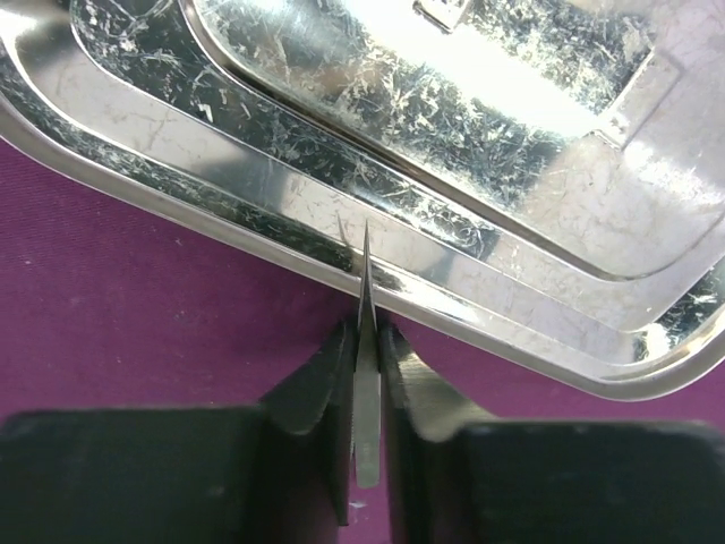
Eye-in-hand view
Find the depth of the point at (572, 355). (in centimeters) Approximately 16.3cm.
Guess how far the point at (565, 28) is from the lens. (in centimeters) Depth: 10.8cm.
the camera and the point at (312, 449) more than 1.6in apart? yep
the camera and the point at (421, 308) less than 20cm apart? yep
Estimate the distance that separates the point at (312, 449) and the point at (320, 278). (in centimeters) It's about 8.2cm.
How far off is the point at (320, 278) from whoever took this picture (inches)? I'd say 5.2in.
